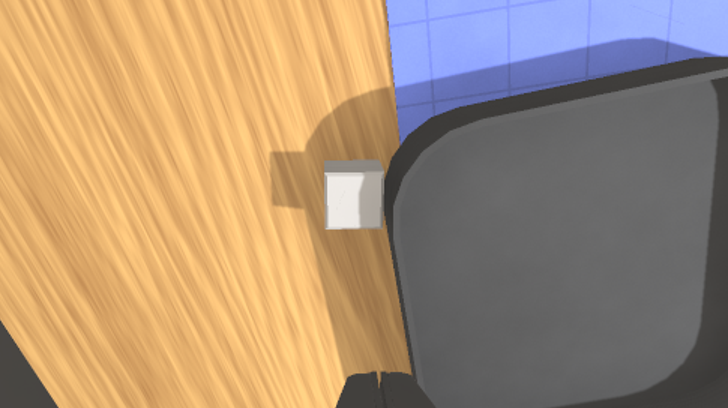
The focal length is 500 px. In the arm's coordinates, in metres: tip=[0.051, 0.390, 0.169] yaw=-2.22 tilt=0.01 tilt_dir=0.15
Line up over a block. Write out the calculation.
Block: pixel (353, 194)
Where the gripper would land: (351, 208)
Offset right in the image ≈ 0.000 m
Offset up in the image ≈ 0.006 m
Image right, in the arm's axes = (cos(yaw), sin(yaw)) = (cos(-2.22), sin(-2.22)) = (-0.605, -0.797)
Image up, in the arm's axes = (-sin(yaw), cos(yaw)) = (0.797, -0.605)
Move = offset right · image right + offset up · image up = 0.000 · (-0.605, -0.797) + 0.006 · (0.797, -0.605) = (0.005, -0.004) m
Goal = tip + move = (0.051, 0.390) + (0.005, -0.004) = (0.056, 0.386) m
Distance to move = √(0.005² + (-0.004)²) = 0.006 m
Lined up before the move (within 0.02 m)? 0.006 < 0.02, so yes
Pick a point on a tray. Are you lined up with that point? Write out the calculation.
Tray: pixel (608, 263)
Where the gripper would land: (351, 208)
Offset right in the image ≈ 0.127 m
Offset up in the image ≈ -0.039 m
Image right, in the arm's axes = (cos(yaw), sin(yaw)) = (cos(-2.22), sin(-2.22)) = (-0.605, -0.797)
Image up, in the arm's axes = (-sin(yaw), cos(yaw)) = (0.797, -0.605)
Move = offset right · image right + offset up · image up = 0.127 · (-0.605, -0.797) + (-0.039) · (0.797, -0.605) = (-0.108, -0.078) m
Goal = tip + move = (0.051, 0.390) + (-0.108, -0.078) = (-0.057, 0.312) m
Distance to move = √((-0.108)² + (-0.078)²) = 0.133 m
Lined up (within 0.02 m)? 0.133 ≥ 0.02, so no
